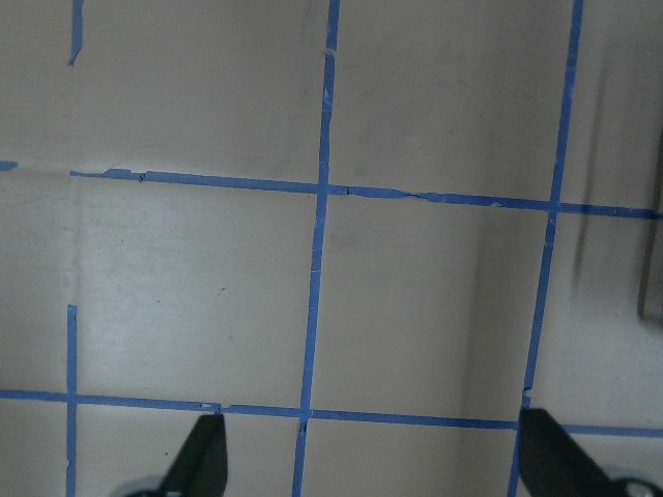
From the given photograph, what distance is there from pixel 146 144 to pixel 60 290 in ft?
0.57

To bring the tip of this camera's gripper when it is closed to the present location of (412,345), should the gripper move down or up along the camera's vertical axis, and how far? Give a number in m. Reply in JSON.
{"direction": "down", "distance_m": 0.044}

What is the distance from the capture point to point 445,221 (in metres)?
0.49

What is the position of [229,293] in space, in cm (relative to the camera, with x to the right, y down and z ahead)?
(-10.7, 4.6, 49.7)

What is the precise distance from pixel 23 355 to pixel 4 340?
0.03 meters

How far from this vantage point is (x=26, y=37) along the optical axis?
0.46 m

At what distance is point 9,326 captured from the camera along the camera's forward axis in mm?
495

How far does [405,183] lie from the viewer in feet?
1.59

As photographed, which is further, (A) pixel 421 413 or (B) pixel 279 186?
(A) pixel 421 413

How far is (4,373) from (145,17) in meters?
0.39

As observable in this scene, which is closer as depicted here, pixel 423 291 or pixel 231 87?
pixel 231 87

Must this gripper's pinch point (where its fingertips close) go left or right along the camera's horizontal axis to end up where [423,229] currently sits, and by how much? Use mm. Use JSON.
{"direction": "right", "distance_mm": 80}

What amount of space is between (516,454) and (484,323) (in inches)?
6.06

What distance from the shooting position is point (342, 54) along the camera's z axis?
0.47 meters

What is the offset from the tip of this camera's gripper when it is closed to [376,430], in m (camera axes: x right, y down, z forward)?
(0.034, 0.139, 0.360)

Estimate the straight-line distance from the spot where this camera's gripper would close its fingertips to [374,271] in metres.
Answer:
0.34

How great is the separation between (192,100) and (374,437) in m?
0.40

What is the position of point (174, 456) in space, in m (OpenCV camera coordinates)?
(-0.171, 0.224, 0.518)

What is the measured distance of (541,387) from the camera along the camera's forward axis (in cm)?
51.8

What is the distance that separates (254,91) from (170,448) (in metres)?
0.38

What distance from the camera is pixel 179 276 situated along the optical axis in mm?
493

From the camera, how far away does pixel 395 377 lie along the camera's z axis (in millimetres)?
513

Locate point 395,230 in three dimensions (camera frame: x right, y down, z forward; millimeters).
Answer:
(63, -19, 492)

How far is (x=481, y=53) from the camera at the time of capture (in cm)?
47.1
